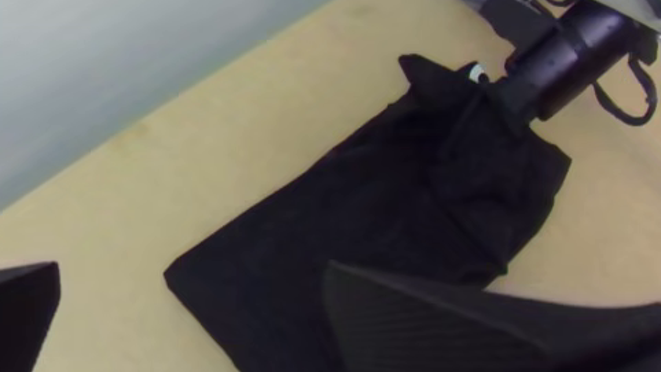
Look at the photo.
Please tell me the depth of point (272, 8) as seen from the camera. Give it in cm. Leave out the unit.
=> 65.7
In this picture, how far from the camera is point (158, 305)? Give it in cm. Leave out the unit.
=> 34.8
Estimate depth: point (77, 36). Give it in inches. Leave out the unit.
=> 17.8
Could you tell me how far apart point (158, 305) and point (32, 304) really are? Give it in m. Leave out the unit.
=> 0.288
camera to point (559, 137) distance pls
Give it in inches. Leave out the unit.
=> 17.7
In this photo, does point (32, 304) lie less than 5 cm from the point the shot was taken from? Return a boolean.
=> False
